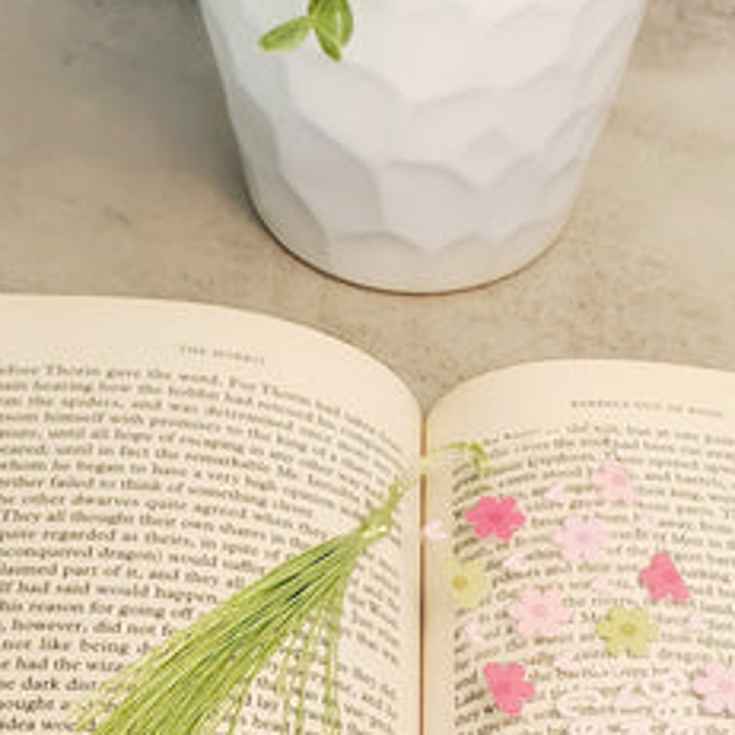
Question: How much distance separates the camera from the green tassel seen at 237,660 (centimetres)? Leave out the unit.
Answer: 52.0

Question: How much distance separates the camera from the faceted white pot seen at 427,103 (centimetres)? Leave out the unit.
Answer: 57.1

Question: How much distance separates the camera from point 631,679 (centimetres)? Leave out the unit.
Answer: 53.9

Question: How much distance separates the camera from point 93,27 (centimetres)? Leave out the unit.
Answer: 69.1

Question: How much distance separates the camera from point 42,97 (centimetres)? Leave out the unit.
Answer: 67.2

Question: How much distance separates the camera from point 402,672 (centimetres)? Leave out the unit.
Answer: 54.5

